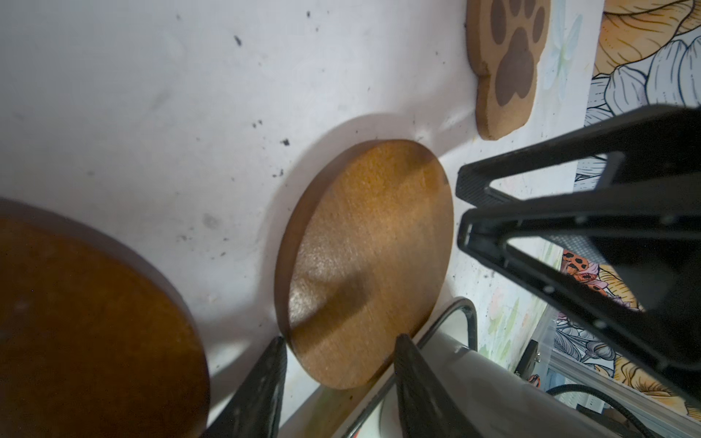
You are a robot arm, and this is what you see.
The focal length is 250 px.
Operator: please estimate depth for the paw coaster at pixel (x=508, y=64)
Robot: 16.2 cm.
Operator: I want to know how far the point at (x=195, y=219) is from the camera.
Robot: 7.0 cm.
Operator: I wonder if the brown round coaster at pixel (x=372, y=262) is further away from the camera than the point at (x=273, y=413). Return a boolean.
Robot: True
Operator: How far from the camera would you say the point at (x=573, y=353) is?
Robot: 61.9 cm.
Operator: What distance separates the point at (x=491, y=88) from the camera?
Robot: 15.4 cm.
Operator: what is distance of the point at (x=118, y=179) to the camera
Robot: 5.8 cm.
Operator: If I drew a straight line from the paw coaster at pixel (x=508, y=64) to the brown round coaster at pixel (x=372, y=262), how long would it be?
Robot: 15.9 cm.
